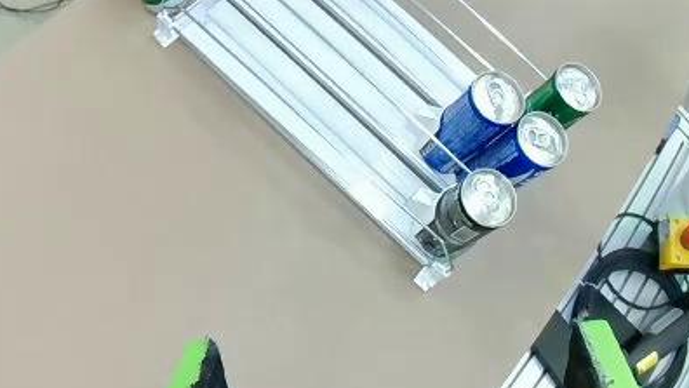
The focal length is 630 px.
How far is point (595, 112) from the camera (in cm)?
74.7
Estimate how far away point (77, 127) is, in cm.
57.1
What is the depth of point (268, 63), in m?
0.641
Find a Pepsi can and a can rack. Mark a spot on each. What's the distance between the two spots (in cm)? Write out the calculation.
Pepsi can: at (491, 103), depth ≈ 53.5 cm
Can rack: at (352, 72), depth ≈ 66.4 cm
Difference in the image plane ≈ 12.8 cm
Depth difference = 66.4 - 53.5 = 12.9 cm
Straight-line distance = sqrt(difference in the image plane^2 + depth difference^2) = sqrt(12.8^2 + 12.9^2) = 18.2 cm
